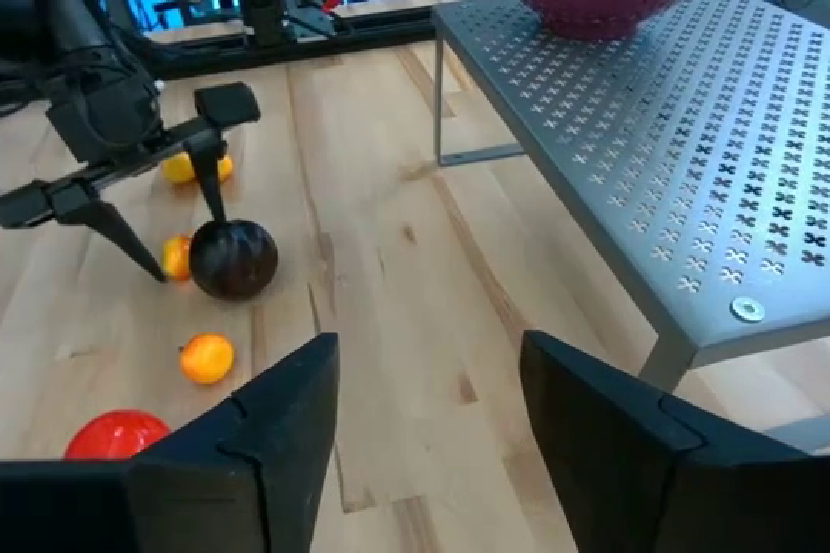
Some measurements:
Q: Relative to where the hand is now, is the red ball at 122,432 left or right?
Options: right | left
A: left
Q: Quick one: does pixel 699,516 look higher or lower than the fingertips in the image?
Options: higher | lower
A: lower
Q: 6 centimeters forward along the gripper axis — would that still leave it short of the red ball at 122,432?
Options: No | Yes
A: Yes
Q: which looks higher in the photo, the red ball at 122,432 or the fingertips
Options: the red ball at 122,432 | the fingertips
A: the fingertips
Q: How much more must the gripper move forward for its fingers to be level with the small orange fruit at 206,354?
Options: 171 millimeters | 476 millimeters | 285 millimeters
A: 171 millimeters
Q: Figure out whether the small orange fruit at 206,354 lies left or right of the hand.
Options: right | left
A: left
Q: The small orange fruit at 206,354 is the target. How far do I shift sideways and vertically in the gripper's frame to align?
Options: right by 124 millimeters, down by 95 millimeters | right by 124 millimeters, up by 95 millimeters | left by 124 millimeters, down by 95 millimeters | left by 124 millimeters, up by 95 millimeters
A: left by 124 millimeters, down by 95 millimeters
